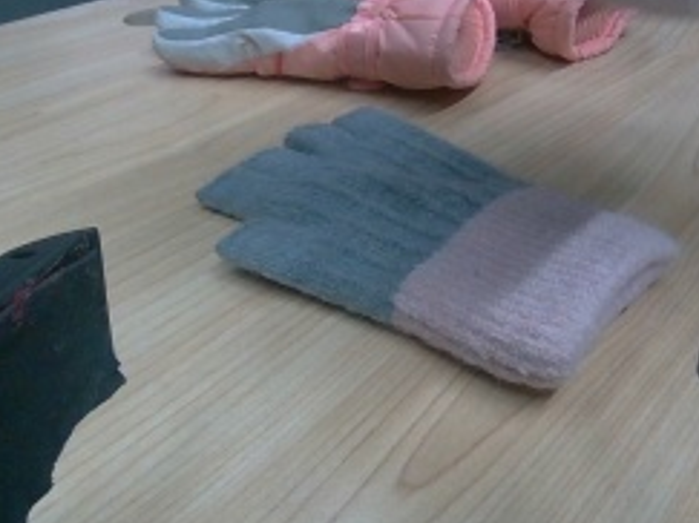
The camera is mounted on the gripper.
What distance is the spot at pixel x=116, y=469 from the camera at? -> 153 millimeters
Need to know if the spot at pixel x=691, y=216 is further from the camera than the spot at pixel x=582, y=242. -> yes
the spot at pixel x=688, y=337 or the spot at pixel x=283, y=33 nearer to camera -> the spot at pixel x=688, y=337
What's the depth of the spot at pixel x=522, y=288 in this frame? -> 172 millimeters
